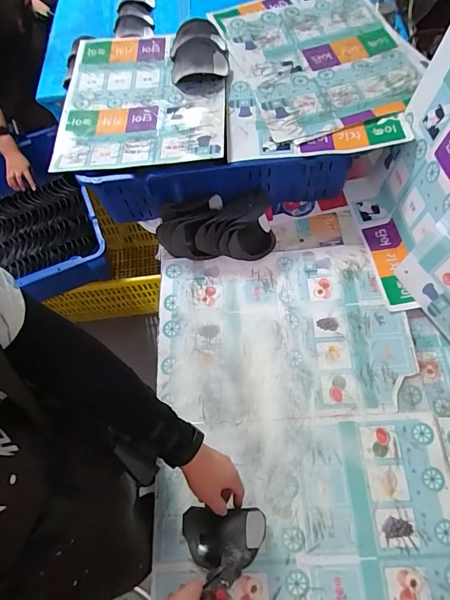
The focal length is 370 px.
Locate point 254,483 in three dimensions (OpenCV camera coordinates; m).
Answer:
(0.055, 0.341, 0.667)

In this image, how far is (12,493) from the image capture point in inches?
12.46

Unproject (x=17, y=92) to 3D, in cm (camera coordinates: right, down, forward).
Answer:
(-74.0, -74.0, 141.2)

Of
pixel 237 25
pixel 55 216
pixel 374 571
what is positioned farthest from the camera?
pixel 55 216

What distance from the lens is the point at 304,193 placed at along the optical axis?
0.96 m

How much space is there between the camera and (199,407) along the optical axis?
2.432ft

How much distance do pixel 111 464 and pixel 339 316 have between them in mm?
544

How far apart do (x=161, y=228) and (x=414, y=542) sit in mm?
816

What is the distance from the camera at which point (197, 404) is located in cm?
74.6

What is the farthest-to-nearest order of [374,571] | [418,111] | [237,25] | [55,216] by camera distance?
[55,216] → [237,25] → [418,111] → [374,571]

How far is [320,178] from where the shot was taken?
2.969ft

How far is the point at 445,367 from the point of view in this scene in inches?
29.43

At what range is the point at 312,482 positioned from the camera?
2.172ft

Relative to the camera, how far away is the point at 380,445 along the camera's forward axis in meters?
0.68

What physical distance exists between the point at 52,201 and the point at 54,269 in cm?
30.8

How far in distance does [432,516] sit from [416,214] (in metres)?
0.60

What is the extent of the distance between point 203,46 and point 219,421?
893mm

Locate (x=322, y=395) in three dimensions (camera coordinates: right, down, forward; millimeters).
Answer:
(197, 193, 732)

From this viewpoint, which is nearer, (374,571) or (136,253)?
(374,571)

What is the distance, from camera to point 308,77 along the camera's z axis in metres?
0.94

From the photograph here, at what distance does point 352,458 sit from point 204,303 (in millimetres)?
444

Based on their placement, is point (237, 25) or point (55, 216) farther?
point (55, 216)

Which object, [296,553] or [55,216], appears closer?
[296,553]
